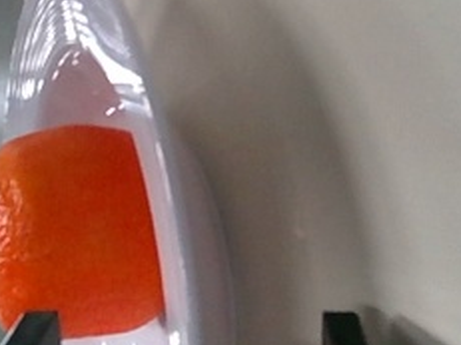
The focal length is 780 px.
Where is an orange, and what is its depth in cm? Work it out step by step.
Pixel: (64, 214)
Edge pixels: (50, 128), (79, 335)
Size in the image = √((79 − 50)² + (335 − 128)²) = 209 px
Actual size ≈ 6.2 cm
Depth = focal length × actual size / size in the image = 780 × 6.2 / 209 = 23.1 cm
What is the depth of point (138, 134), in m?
0.184
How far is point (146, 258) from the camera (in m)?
0.227
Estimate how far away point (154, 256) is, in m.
0.228
